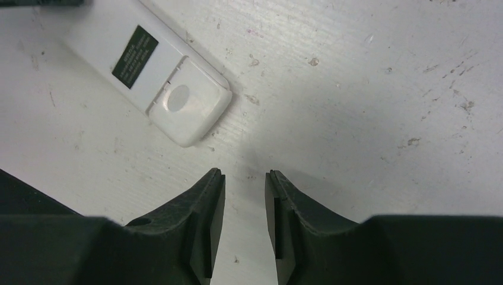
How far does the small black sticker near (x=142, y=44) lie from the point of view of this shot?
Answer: 159 mm
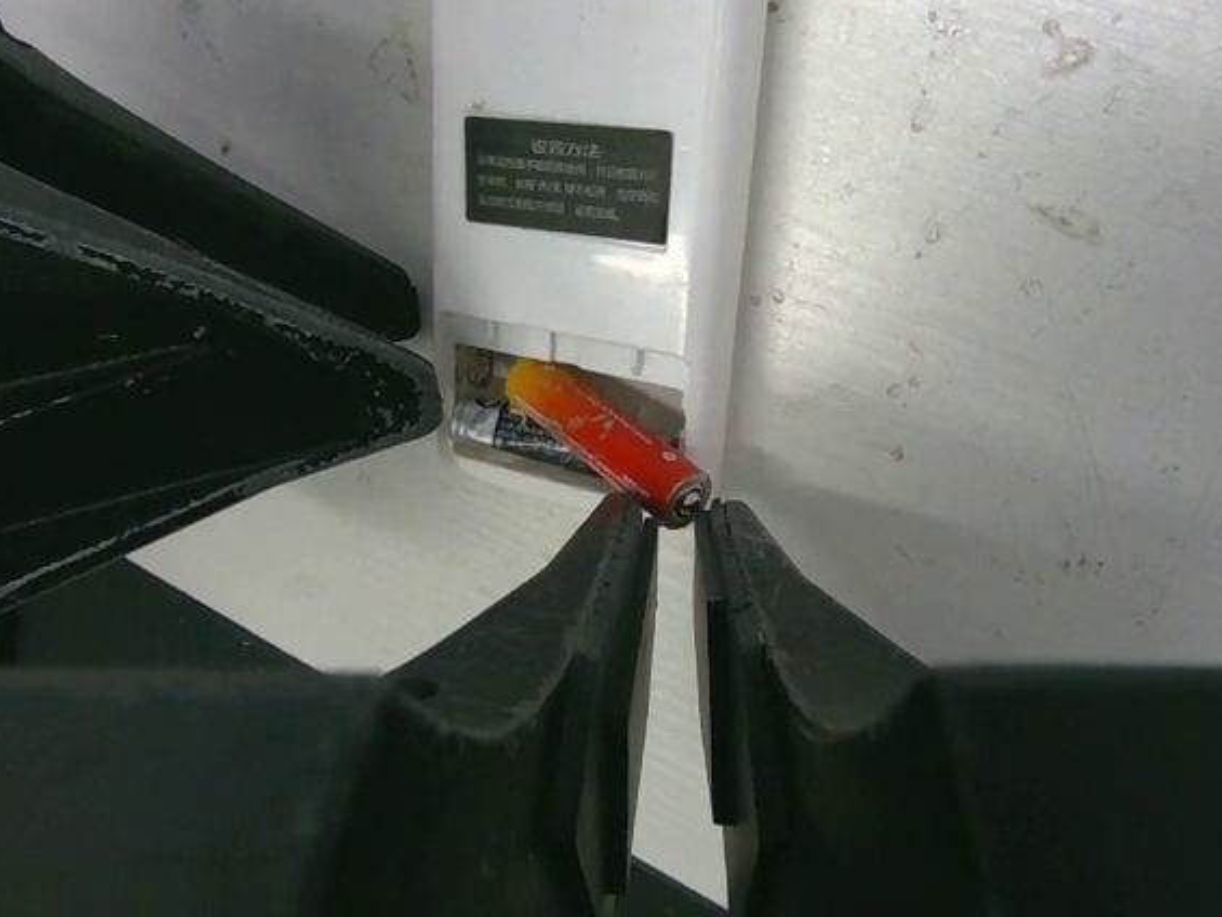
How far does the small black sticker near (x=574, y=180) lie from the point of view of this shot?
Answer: 147 mm
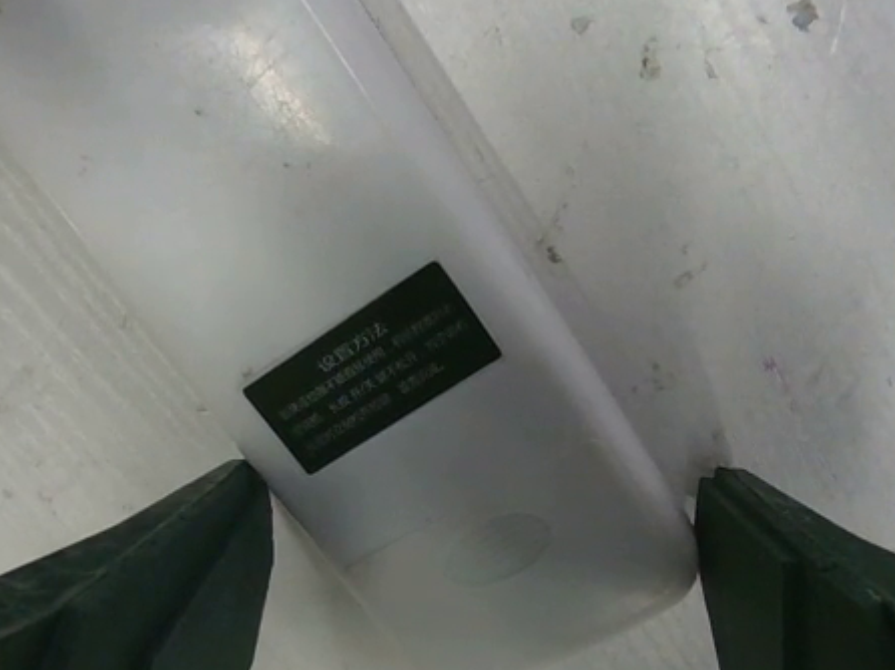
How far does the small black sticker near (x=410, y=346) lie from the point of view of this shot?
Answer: 127 mm
